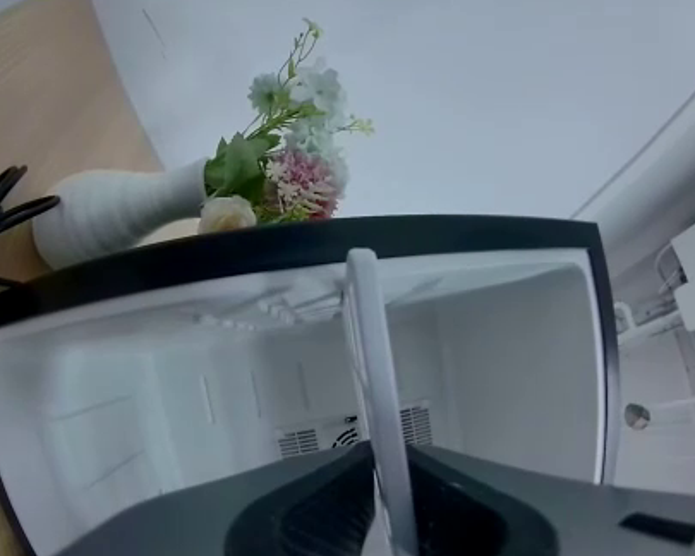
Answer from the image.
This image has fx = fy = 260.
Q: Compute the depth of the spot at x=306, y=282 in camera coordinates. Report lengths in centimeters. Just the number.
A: 11.4
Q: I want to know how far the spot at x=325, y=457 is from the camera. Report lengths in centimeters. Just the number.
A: 8.0
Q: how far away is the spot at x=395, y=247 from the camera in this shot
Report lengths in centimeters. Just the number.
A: 11.7
